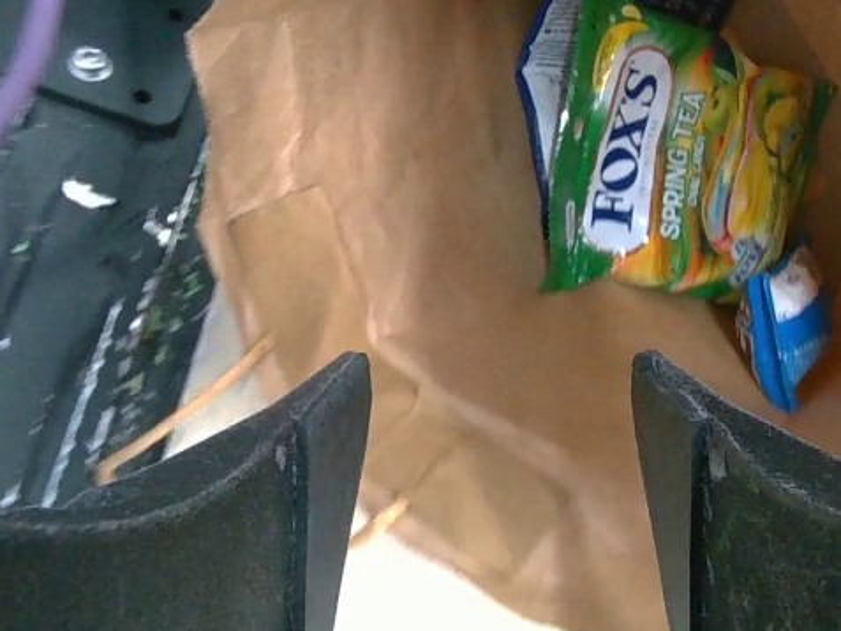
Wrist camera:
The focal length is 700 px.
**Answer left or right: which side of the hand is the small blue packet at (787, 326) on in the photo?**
right

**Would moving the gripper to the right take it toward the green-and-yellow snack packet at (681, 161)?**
Yes

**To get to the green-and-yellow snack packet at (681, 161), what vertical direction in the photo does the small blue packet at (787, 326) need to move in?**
up

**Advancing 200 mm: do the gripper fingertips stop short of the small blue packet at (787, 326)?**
No

